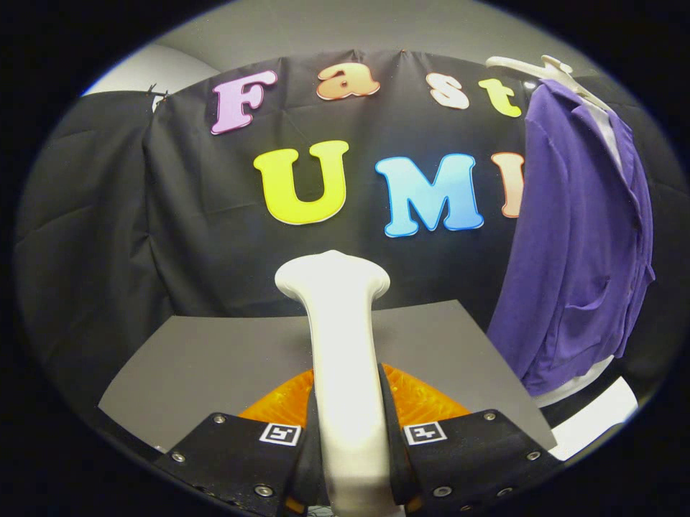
Estimate the real-world distance between the grey tabletop seen at 210,360 and the spot at 200,281. Answer in a sentence. -> The segment joining the grey tabletop seen at 210,360 and the spot at 200,281 has a length of 60.7 centimeters.
distance from the spot at 215,355 to the spot at 184,264? Answer in a sentence. -> The distance of the spot at 215,355 from the spot at 184,264 is about 62.9 centimeters.
Depth reading at the spot at 430,238? Tell me briefly. -> The depth of the spot at 430,238 is 77.2 centimeters.
what depth is the grey tabletop seen at 210,360 at
Answer in a sentence. -> The scene depth at the grey tabletop seen at 210,360 is 24.5 centimeters.
Depth to the spot at 200,281, please. Answer in a sentence. -> The distance between the lens and the spot at 200,281 is 73.9 centimeters.
depth from camera for the spot at 184,264
Tell me briefly. -> The depth of the spot at 184,264 is 71.5 centimeters.
